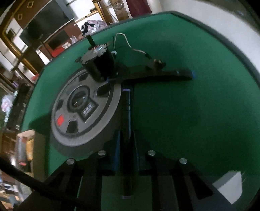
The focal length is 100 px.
Looking at the grey disc @ (85, 107) and the long black pen-like stick @ (126, 114), the camera sits closer to the long black pen-like stick.
A straight line from the long black pen-like stick @ (126, 114) to the grey disc @ (85, 107) would be 0.09m long.
The depth of the point at (119, 47) is 0.25m.
